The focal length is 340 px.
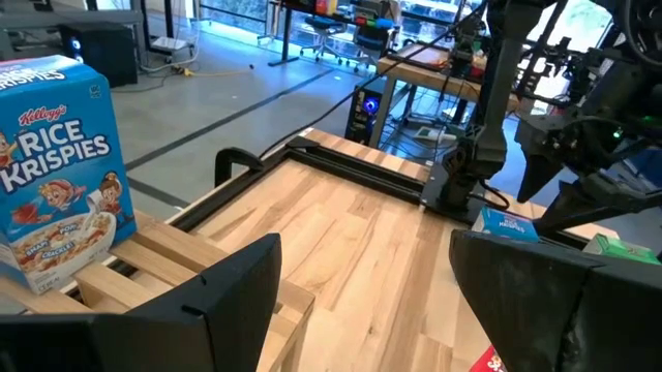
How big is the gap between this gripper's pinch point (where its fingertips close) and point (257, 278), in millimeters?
39

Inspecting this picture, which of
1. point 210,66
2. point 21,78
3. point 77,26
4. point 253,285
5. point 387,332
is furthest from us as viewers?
point 210,66

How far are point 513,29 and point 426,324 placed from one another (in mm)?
477

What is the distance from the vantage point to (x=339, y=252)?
1.748 ft

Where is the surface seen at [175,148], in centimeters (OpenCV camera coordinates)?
(-111.6, -28.8, 234.2)

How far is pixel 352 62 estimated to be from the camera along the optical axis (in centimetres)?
460.9

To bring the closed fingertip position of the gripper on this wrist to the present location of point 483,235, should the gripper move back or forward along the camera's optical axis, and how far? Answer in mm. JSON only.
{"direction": "back", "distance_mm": 18}

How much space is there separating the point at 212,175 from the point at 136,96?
1.429m

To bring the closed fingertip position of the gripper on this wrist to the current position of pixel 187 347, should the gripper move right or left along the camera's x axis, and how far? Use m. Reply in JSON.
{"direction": "left", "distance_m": 0.034}

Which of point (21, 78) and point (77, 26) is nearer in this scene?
point (21, 78)

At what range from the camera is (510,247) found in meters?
0.081

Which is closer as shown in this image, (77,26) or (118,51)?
(77,26)

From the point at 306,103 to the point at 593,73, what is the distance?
246.0cm

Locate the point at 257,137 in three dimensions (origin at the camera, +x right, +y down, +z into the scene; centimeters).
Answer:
(-61.9, -41.1, 268.4)

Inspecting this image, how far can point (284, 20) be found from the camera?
4455mm

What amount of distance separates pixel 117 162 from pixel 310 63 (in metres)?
5.076

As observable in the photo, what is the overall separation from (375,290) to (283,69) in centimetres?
437.7

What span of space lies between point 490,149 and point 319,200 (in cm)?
32.4

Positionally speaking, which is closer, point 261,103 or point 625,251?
point 625,251

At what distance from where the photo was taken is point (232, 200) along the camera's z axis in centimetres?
59.5

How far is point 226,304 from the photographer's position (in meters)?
0.067

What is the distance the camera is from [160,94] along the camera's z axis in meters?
3.067

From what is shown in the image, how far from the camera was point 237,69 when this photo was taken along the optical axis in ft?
13.444

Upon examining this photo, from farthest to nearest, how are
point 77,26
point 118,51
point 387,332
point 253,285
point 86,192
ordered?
point 118,51 → point 77,26 → point 387,332 → point 86,192 → point 253,285

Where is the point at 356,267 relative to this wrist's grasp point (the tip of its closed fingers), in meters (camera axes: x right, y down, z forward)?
(0.023, 0.100, 0.403)

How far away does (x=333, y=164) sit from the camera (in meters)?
0.746

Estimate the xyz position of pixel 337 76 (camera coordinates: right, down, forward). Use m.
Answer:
(0.045, -1.536, 4.582)
